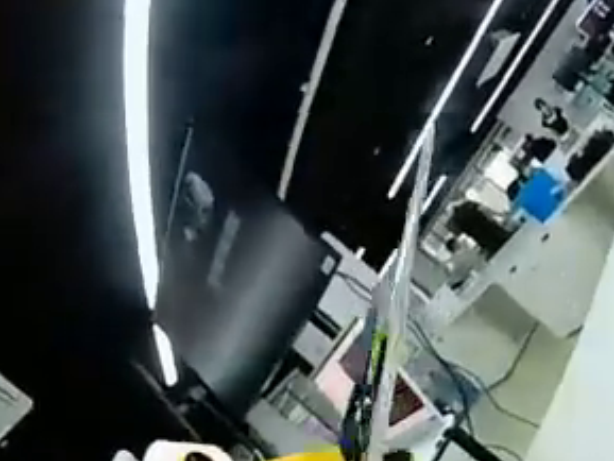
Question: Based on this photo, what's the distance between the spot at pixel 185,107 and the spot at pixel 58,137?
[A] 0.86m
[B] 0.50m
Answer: [A] 0.86m

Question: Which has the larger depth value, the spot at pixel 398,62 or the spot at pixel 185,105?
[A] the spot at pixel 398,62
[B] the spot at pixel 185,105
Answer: [A] the spot at pixel 398,62

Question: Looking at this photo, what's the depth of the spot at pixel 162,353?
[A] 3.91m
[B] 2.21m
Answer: [A] 3.91m

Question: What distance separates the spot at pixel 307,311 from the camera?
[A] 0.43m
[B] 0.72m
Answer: [B] 0.72m

